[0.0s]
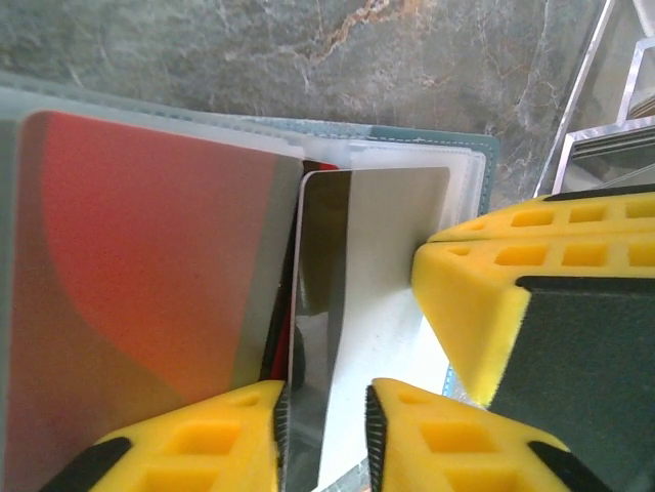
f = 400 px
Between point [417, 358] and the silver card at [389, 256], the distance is 4.5 cm.
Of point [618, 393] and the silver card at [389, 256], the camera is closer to point [618, 393].
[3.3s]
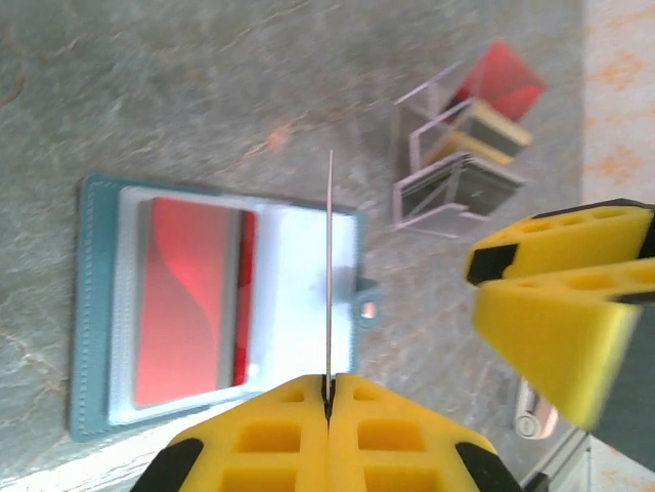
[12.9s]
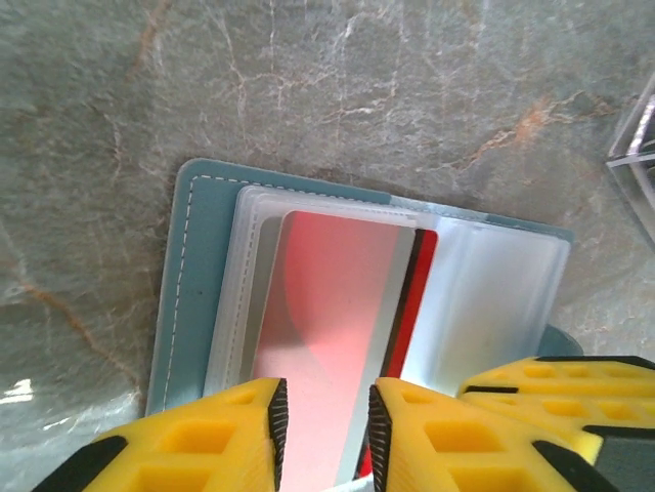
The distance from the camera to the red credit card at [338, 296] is 11.3 cm.
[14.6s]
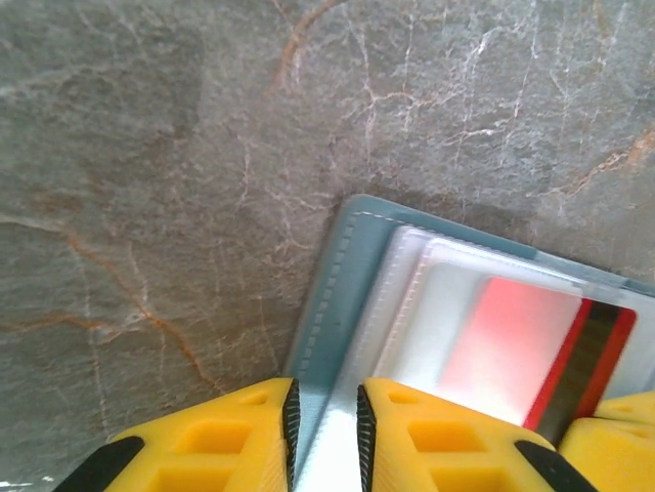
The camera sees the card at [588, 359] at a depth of 11.6 cm.
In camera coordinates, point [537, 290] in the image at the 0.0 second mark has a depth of 7.5 cm.
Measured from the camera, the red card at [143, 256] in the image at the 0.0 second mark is 6.2 cm away.
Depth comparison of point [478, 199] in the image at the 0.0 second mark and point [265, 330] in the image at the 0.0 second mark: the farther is point [478, 199] in the image at the 0.0 second mark.
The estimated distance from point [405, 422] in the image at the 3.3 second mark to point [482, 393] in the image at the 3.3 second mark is 37.1 cm.
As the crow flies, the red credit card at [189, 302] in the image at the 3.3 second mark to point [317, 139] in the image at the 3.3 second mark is 12.0 cm.
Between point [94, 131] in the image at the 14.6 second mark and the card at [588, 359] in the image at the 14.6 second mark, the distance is 13.5 cm.
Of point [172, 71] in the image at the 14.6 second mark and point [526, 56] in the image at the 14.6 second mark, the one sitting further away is point [526, 56] in the image at the 14.6 second mark.
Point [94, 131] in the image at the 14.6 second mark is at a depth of 6.2 cm.
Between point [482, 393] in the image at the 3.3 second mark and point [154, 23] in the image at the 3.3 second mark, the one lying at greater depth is point [482, 393] in the image at the 3.3 second mark.
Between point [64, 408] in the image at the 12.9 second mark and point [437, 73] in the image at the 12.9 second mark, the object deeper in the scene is point [437, 73] in the image at the 12.9 second mark.
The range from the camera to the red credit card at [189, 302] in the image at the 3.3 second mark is 17.8 cm.
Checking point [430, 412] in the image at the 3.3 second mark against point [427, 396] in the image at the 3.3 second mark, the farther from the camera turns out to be point [427, 396] in the image at the 3.3 second mark.
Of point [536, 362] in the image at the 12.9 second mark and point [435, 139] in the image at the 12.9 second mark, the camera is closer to point [435, 139] in the image at the 12.9 second mark.
